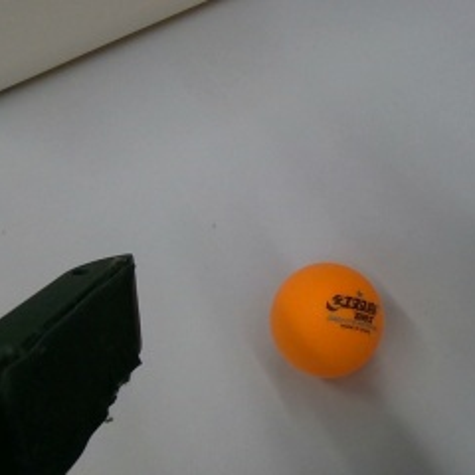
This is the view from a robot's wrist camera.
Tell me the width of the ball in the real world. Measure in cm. 3.8
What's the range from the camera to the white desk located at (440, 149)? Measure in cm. 21.4
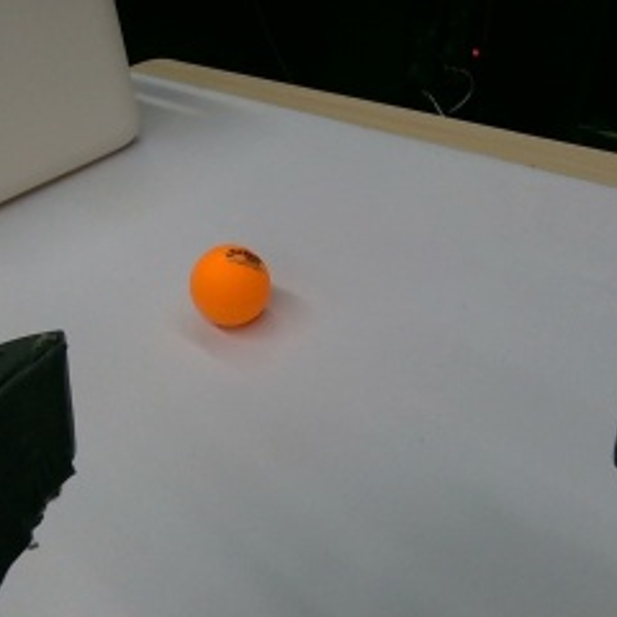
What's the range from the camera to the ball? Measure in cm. 26.1
